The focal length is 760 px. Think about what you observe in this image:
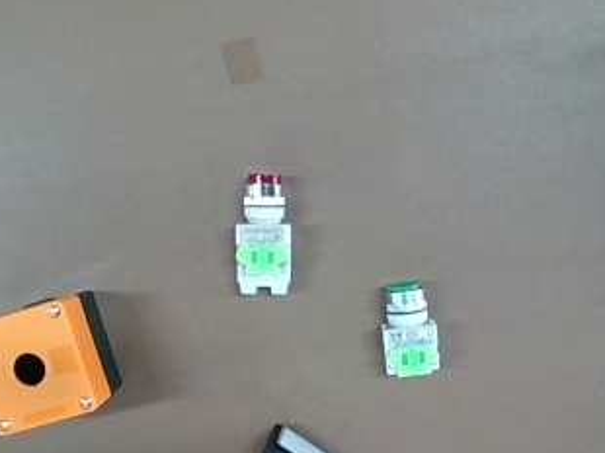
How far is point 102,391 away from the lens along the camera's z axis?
496mm

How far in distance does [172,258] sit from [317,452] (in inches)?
6.84

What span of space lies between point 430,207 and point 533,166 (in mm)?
77

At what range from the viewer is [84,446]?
0.556m

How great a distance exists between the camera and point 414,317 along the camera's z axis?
0.518 m

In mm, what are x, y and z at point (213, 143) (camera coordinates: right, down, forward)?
(-62, -57, 542)

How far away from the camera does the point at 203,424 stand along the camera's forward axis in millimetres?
551

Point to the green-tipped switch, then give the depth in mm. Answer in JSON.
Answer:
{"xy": [410, 334], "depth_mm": 517}

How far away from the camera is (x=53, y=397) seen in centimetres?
48.8

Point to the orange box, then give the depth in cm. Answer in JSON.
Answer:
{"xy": [43, 362], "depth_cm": 50.2}

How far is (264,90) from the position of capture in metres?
0.539

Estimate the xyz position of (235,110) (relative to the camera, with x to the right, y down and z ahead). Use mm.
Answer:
(-47, -80, 541)

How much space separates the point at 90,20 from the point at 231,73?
0.338ft

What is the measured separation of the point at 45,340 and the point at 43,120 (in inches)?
6.27

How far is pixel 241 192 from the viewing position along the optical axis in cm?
54.3

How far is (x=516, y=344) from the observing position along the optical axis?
539 millimetres
